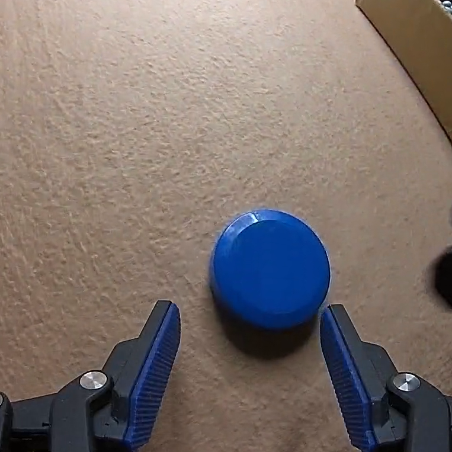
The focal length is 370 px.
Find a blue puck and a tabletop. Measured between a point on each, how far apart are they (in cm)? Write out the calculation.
Blue puck: pixel (270, 269), depth ≈ 14.1 cm
Tabletop: pixel (70, 119), depth ≈ 15.7 cm
Offset across the image ≈ 11.6 cm
Depth offset = 15.7 - 14.1 = 1.6 cm
Total distance = sqrt(offset across the image^2 + depth offset^2) = sqrt(11.6^2 + 1.6^2) = 11.7 cm
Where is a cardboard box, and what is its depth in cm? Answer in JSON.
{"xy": [437, 47], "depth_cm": 21.5}
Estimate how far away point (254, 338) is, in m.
0.144
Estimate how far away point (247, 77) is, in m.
0.199
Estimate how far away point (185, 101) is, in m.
0.180
